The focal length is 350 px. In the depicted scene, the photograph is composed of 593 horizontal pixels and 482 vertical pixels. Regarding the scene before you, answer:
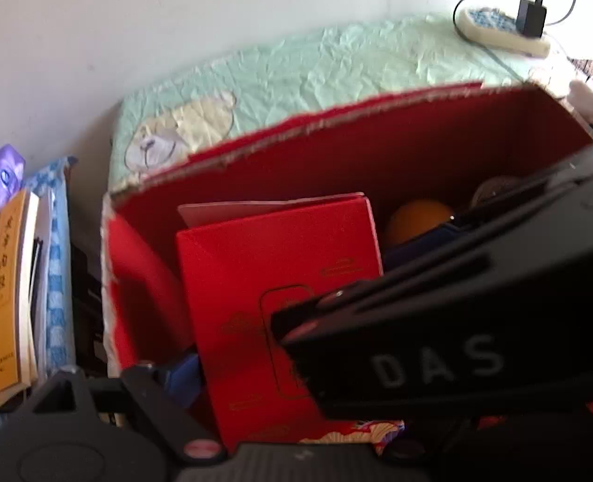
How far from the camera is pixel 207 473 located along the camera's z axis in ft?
0.163

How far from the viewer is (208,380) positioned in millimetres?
122

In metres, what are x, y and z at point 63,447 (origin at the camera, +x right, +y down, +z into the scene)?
(-0.047, 0.040, 0.048)

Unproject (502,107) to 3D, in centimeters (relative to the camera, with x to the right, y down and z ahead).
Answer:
(13.0, -8.8, 18.2)

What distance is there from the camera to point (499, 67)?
0.381 meters

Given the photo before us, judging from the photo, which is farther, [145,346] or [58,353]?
[58,353]

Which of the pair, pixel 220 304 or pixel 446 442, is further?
pixel 220 304

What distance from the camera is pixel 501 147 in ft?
0.698

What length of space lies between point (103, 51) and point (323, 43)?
0.311 meters

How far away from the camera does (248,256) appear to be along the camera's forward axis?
0.129 meters

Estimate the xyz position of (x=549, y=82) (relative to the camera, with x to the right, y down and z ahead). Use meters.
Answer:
(0.356, -0.233, 0.359)

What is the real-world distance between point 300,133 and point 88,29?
0.408 m

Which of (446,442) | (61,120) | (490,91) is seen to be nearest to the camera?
(446,442)

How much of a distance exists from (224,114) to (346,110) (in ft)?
0.811

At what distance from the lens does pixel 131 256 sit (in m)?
0.158

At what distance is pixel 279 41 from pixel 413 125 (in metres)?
0.374

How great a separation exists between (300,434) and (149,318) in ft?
0.287

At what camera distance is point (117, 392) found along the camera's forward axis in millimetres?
81

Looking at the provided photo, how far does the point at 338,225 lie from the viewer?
13.1 centimetres

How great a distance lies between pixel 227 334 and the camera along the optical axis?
12.5 cm

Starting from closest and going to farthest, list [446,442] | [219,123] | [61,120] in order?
[446,442], [219,123], [61,120]

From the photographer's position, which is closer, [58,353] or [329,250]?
[329,250]

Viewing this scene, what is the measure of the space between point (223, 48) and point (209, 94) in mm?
108
